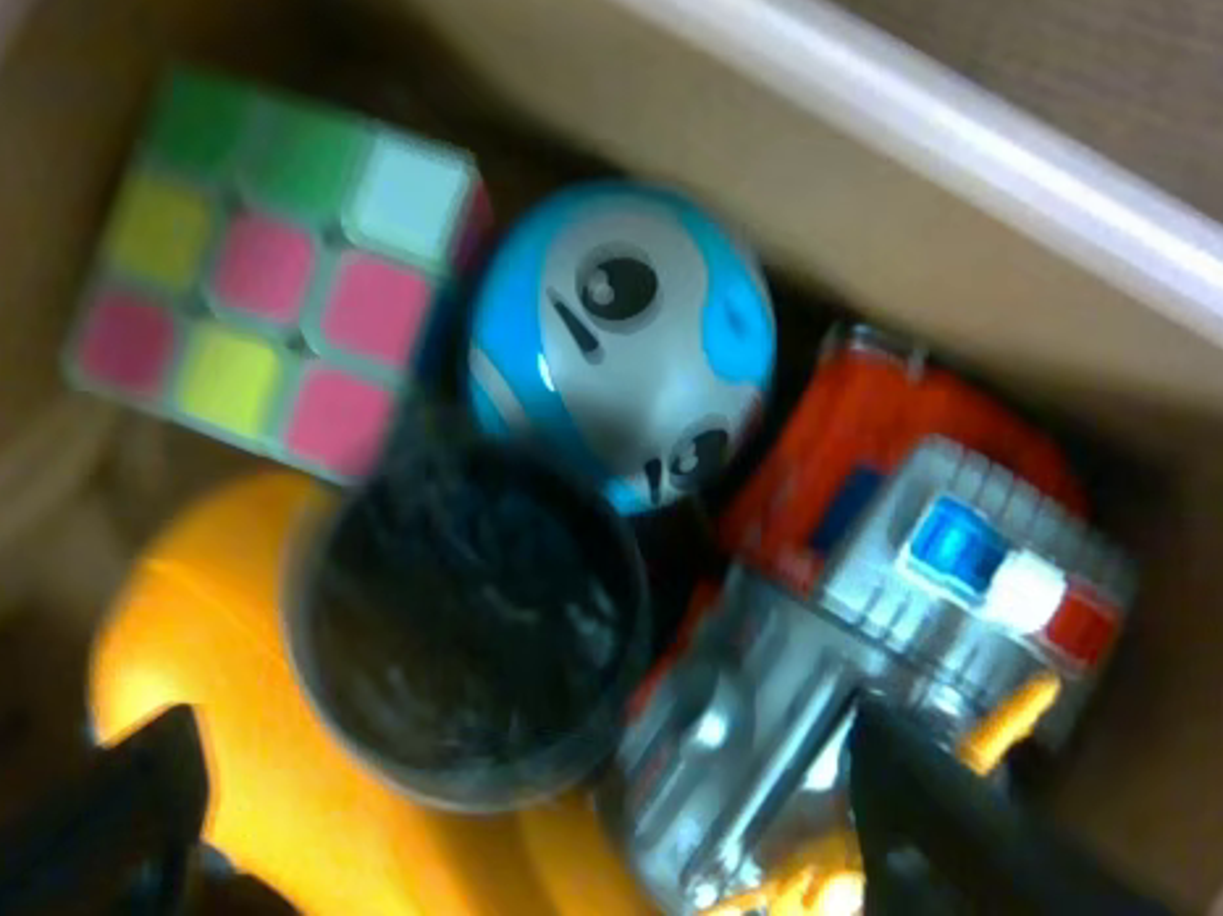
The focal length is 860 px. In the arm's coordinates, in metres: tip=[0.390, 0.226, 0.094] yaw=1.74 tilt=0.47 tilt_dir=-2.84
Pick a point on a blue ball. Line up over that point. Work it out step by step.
Blue ball: pixel (623, 329)
Going straight down, the gripper lands at: (517, 677)
Gap right in the image ≈ 0.016 m
Gap up in the image ≈ 0.054 m
Image right, in the arm's axes = (cos(yaw), sin(yaw)) = (cos(1.74), sin(1.74)) = (-0.168, 0.986)
Image up, in the arm's axes = (-sin(yaw), cos(yaw)) = (-0.986, -0.168)
Move = gap right × image right + gap up × image up = 0.016 × (-0.168, 0.986) + 0.054 × (-0.986, -0.168) = (-0.056, 0.007) m
Target = tip + move = (0.390, 0.226) + (-0.056, 0.007) = (0.334, 0.233) m
Length of the move = √((-0.056)² + 0.007²) = 0.056 m
Lined up already (within 0.02 m)? 0.056 ≥ 0.02, so no
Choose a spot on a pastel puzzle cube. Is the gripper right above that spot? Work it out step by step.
Pastel puzzle cube: pixel (295, 221)
Going straight down, the gripper lands at: (517, 677)
Gap right in the image ≈ -0.039 m
Gap up in the image ≈ 0.074 m
Image right, in the arm's axes = (cos(yaw), sin(yaw)) = (cos(1.74), sin(1.74)) = (-0.168, 0.986)
Image up, in the arm's axes = (-sin(yaw), cos(yaw)) = (-0.986, -0.168)
Move = gap right × image right + gap up × image up = -0.039 × (-0.168, 0.986) + 0.074 × (-0.986, -0.168) = (-0.066, -0.051) m
Target = tip + move = (0.390, 0.226) + (-0.066, -0.051) = (0.324, 0.175) m
Length of the move = √((-0.066)² + (-0.051)²) = 0.083 m
Lined up (within 0.02 m)? 0.083 ≥ 0.02, so no
